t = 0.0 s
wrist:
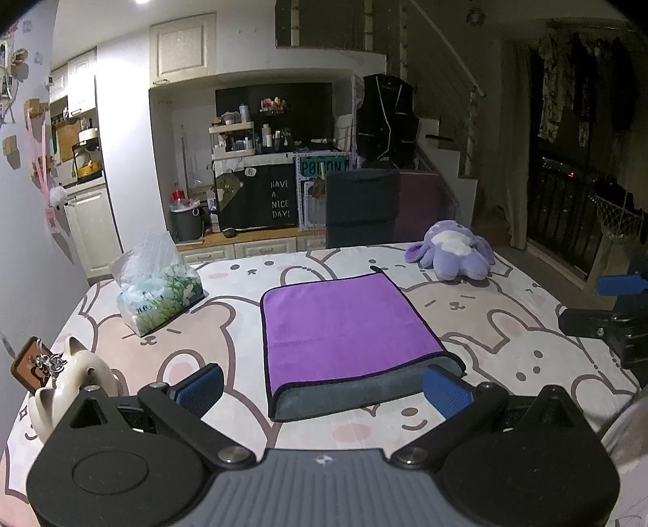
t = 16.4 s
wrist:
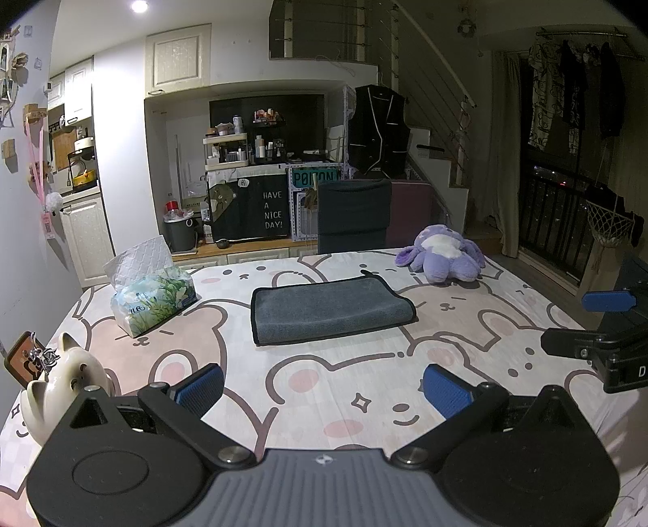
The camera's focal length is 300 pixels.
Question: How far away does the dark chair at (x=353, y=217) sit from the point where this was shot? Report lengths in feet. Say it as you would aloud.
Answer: five feet

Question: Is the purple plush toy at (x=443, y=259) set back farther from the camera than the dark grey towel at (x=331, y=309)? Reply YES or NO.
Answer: YES

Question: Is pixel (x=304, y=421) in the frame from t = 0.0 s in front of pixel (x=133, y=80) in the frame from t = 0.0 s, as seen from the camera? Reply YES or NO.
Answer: YES

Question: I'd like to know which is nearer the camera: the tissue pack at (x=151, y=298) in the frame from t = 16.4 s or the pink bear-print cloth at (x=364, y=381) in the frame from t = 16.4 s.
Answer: the pink bear-print cloth

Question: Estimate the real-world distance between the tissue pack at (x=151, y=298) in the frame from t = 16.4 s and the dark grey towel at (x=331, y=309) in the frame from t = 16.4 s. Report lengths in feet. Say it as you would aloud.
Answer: one foot

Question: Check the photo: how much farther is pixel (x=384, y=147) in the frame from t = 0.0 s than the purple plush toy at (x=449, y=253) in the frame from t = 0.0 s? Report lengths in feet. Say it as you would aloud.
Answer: four feet

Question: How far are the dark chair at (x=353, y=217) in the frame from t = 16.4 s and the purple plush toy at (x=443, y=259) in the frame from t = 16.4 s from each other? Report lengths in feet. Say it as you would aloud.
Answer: three feet

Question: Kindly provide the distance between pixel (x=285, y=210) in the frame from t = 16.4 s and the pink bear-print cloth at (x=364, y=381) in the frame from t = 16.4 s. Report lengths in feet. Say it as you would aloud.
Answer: seven feet

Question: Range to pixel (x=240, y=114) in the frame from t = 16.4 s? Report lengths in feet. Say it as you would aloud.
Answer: seven feet

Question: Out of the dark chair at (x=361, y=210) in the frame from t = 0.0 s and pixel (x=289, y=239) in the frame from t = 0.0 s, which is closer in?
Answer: the dark chair at (x=361, y=210) in the frame from t = 0.0 s

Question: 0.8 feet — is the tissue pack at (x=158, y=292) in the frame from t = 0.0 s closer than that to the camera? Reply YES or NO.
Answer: NO

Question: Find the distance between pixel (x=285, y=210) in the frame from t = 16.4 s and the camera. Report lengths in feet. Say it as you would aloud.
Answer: seven feet

